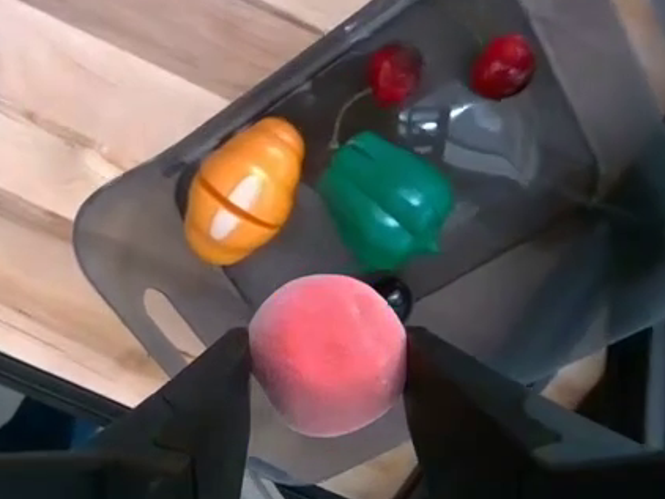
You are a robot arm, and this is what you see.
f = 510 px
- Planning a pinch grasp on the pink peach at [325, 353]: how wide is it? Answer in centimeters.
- about 3.0 cm
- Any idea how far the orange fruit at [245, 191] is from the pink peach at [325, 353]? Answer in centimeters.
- about 12.7 cm
